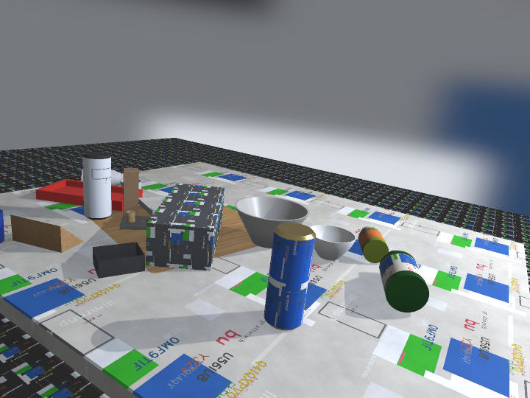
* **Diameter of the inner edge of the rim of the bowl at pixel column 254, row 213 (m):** 0.14
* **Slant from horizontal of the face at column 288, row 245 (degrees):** 90
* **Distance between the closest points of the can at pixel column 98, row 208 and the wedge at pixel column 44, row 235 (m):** 0.09
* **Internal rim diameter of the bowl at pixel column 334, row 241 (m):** 0.09
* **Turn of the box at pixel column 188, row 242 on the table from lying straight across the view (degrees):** 88
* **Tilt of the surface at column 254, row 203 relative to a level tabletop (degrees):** 62
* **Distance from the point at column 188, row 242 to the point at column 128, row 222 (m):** 0.22
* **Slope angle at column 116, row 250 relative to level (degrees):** 90
